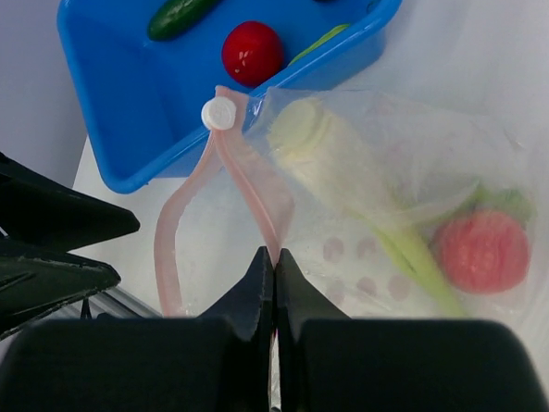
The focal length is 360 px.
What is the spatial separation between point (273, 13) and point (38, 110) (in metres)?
0.42

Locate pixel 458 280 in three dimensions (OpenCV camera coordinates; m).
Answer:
(0.190, 0.076, 0.368)

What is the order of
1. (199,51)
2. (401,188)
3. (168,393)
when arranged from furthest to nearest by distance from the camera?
(199,51) → (401,188) → (168,393)

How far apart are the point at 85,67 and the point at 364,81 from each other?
368 millimetres

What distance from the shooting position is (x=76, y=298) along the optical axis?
18.1 centimetres

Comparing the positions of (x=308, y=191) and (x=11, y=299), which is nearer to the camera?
(x=11, y=299)

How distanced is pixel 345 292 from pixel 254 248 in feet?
0.44

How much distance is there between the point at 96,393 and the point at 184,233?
526 mm

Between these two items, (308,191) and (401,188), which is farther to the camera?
(308,191)

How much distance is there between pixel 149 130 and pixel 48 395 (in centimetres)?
53.9

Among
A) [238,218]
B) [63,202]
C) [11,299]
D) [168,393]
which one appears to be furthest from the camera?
[238,218]

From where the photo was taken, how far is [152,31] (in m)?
0.55

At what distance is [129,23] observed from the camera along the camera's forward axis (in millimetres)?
556

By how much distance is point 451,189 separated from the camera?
15.30 inches

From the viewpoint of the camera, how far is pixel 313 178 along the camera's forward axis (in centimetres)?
45.9

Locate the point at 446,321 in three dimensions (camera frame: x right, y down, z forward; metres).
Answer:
(0.016, 0.011, 0.034)

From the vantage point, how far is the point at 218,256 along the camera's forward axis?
0.52 metres

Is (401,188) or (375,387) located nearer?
(375,387)

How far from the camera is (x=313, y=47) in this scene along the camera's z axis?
16.00 inches

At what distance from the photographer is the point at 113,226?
0.716ft

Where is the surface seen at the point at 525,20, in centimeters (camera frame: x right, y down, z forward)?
(25.9, -19.1, 36.8)

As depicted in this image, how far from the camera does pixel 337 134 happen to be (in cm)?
45.3

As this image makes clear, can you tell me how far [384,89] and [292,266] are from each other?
0.37m
